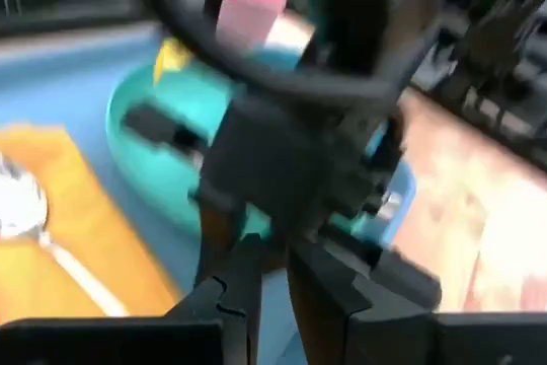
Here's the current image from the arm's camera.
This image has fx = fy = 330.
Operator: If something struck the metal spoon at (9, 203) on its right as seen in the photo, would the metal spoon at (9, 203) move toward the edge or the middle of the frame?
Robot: the edge
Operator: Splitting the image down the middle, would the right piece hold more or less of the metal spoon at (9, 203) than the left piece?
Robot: less
